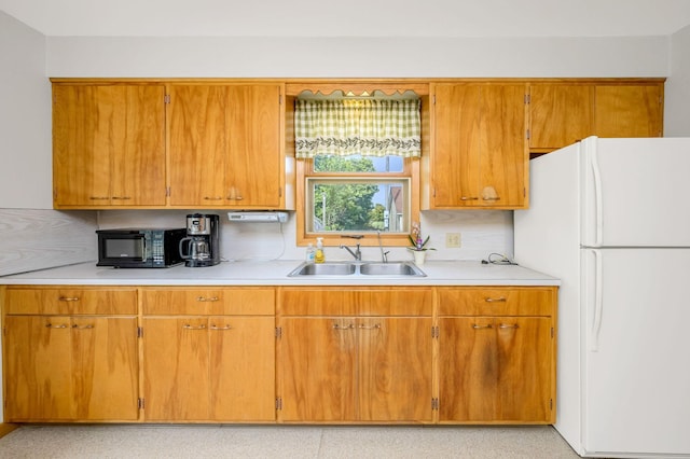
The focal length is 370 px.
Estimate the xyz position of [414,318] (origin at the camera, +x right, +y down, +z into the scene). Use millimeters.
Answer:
(396, 507, 2090)

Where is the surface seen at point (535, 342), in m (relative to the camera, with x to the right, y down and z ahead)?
(1.08, 0.64, 2.08)

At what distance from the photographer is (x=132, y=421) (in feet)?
6.98

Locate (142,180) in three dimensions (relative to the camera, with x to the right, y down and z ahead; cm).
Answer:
(-135, -33, 245)

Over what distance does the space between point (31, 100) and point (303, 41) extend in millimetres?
1760

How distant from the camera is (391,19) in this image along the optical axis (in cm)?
222

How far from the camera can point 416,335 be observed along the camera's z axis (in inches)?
82.4

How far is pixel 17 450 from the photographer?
6.59 feet

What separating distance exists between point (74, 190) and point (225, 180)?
1016mm

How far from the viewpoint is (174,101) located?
243 centimetres

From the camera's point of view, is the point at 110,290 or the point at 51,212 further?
the point at 51,212

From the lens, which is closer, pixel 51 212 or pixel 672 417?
pixel 672 417

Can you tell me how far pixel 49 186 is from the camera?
2447 mm

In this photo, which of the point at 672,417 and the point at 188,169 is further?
the point at 188,169

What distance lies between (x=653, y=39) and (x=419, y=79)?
1.54m

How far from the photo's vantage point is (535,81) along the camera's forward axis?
241 cm

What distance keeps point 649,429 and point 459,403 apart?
91 cm

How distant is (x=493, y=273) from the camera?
7.45 ft

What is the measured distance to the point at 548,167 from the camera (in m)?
2.21

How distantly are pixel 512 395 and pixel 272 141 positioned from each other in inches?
84.1

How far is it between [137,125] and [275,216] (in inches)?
42.6
